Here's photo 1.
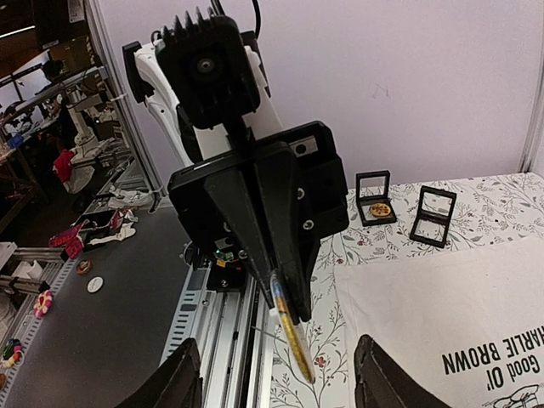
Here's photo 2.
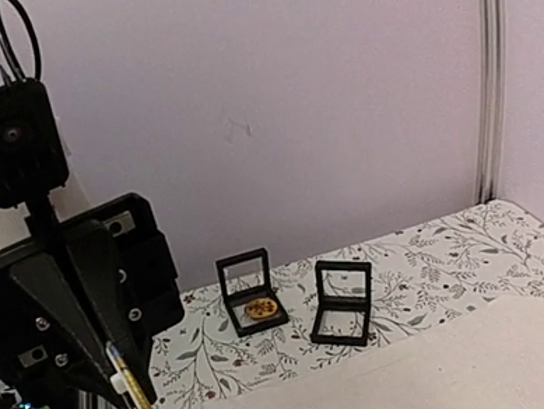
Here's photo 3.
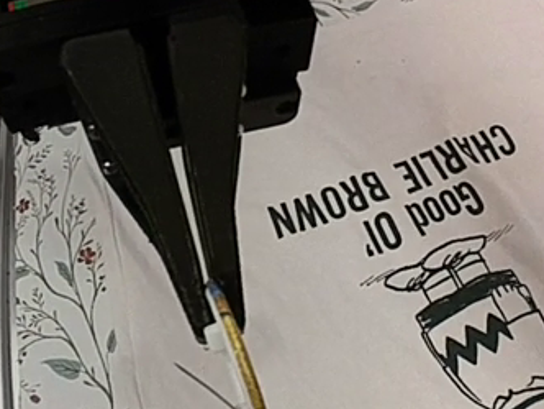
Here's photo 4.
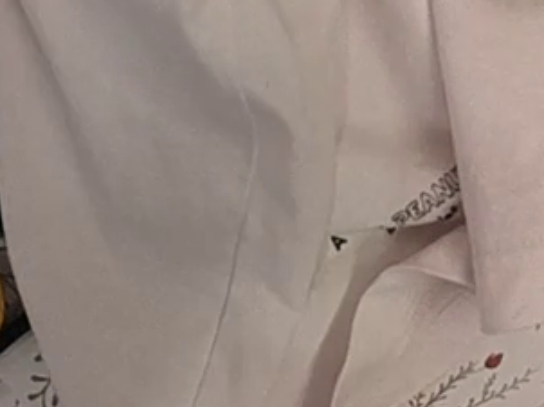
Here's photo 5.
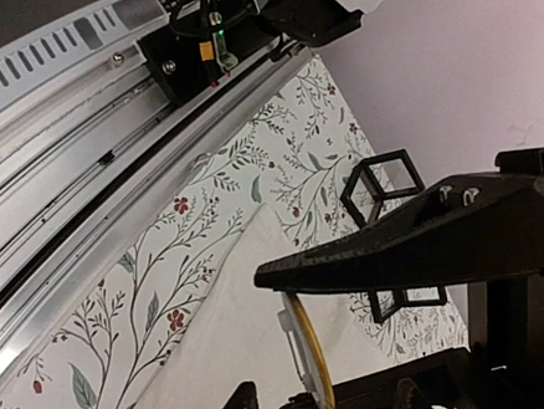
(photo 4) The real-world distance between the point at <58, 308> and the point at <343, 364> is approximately 11.3 cm.
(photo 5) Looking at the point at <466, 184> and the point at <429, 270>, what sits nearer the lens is the point at <429, 270>.
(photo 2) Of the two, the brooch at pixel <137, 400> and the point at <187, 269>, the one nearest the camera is the brooch at pixel <137, 400>.
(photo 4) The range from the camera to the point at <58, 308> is 23.2 cm.
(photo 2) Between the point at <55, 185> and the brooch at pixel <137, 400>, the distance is 9.7 cm.
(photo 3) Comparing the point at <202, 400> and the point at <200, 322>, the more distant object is the point at <202, 400>.
